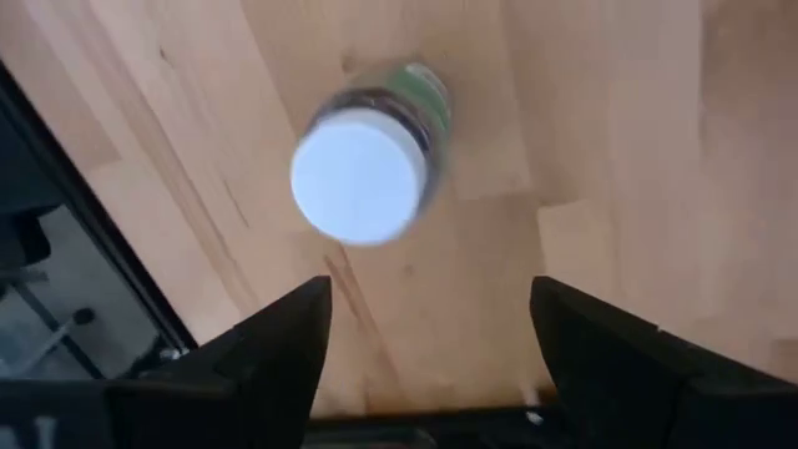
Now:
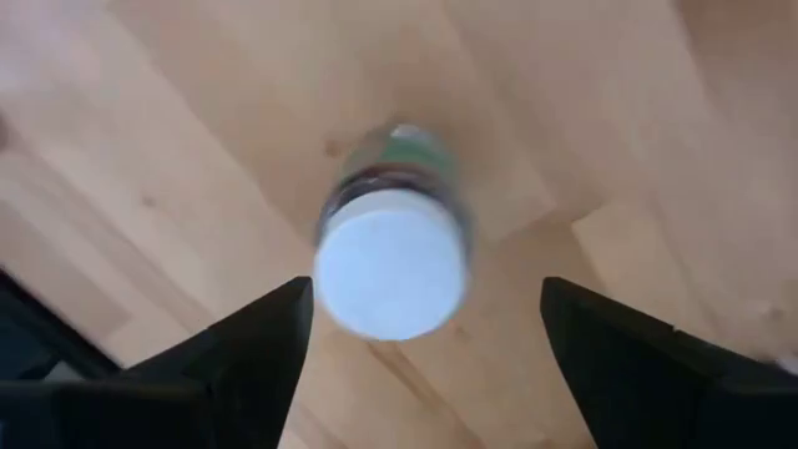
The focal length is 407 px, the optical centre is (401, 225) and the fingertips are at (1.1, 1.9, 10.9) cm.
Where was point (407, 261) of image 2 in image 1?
[371, 178]
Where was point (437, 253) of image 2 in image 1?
[397, 180]
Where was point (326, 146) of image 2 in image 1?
[342, 60]
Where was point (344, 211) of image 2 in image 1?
[334, 118]
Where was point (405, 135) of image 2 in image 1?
[416, 73]
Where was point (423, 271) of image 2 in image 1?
[381, 190]
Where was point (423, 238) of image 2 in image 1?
[390, 163]
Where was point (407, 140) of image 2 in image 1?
[416, 77]
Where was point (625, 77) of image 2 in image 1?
[632, 90]
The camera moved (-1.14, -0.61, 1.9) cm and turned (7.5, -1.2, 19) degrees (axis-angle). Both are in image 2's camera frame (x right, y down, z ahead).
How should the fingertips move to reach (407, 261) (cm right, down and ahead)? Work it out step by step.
In image 1: (371, 178)
Lens distortion: small
With the camera's turn undone = (371, 178) rotated by (-7.5, 1.2, -19) degrees = (375, 241)
Disparity in x = 375 - 407 = -32 px
Pixels from centre = 375 - 401 = -26 px
Depth = (focal length * move right - pixels from centre * move ahead) / disparity = (407 * (-1.14) - (-26) * 1.9) / (-32) = (-463.98 - (-49.4)) / (-32) = -414.58 / (-32) = 13.0 cm
Right of the camera = (x - centre x) * depth / focal length = (407 - 401) * 13.0 / 407 = 0.2 cm
Down from the camera = (y - centre y) * depth / focal length = (261 - 225) * 13.0 / 407 = 1.1 cm
Offset = (right, down, depth) - fingertips = (0.2, 1.1, 13.0) - (1.1, 1.9, 10.9) = (-0.9, -0.8, 2.1) cm
Between the fingers? no
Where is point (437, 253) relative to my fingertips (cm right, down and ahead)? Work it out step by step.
In image 1: (397, 180)
Lens distortion: small
With the camera's turn undone = (397, 180) rotated by (-7.5, 1.2, -19) degrees = (400, 235)
Disparity in x = 400 - 437 = -37 px
Pixels from centre = 400 - 401 = -1 px
Depth = (focal length * move right - pixels from centre * move ahead) / disparity = (407 * (-1.14) - (-1) * 1.9) / (-37) = (-463.98 - (-1.9)) / (-37) = -462.08 / (-37) = 12.5 cm
Right of the camera = (x - centre x) * depth / focal length = (437 - 401) * 12.5 / 407 = 1.1 cm
Down from the camera = (y - centre y) * depth / focal length = (253 - 225) * 12.5 / 407 = 0.9 cm
Offset = (right, down, depth) - fingertips = (1.1, 0.9, 12.5) - (1.1, 1.9, 10.9) = (0.0, -1.0, 1.6) cm
Between the fingers? no
